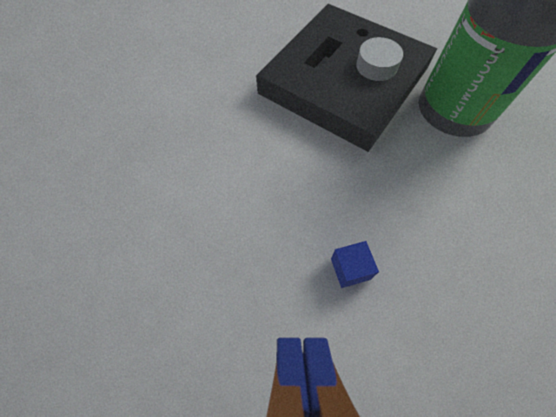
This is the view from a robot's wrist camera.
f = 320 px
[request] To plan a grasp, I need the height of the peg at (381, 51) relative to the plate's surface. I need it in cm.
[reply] 1.4
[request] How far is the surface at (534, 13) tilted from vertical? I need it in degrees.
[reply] 35
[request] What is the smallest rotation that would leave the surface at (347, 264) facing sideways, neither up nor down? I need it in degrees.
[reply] 90
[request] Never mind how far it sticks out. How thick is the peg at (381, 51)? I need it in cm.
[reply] 3.6
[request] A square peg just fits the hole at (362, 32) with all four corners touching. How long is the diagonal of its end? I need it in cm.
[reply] 1.1
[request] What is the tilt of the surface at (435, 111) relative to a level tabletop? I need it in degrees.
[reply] 89
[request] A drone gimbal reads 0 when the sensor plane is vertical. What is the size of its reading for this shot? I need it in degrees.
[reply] 64
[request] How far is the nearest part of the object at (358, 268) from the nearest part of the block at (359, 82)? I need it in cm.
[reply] 8.8
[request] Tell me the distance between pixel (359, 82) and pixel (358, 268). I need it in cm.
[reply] 16.3
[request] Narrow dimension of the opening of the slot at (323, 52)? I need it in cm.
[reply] 1.6
